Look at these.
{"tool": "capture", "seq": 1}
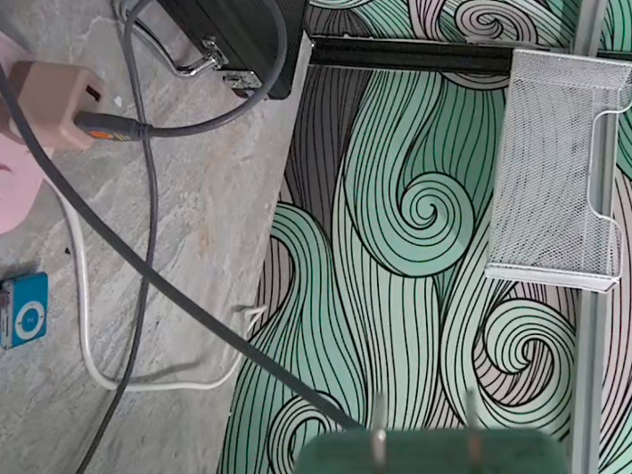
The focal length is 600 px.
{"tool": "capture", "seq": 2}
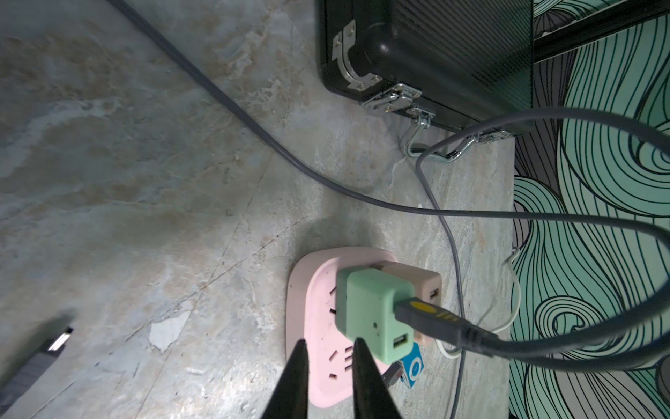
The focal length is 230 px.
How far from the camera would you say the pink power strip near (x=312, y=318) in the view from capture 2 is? 15.1 centimetres
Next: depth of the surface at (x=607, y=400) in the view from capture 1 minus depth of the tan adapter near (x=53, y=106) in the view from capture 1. 31.9 centimetres
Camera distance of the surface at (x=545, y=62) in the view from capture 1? 70.0 centimetres
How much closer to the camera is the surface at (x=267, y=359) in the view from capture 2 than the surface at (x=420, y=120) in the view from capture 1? 66.2 centimetres
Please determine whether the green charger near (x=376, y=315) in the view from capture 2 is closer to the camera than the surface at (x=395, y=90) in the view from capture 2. Yes
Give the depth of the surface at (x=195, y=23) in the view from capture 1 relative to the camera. 52.7 centimetres
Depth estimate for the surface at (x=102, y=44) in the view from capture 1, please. 47.4 centimetres
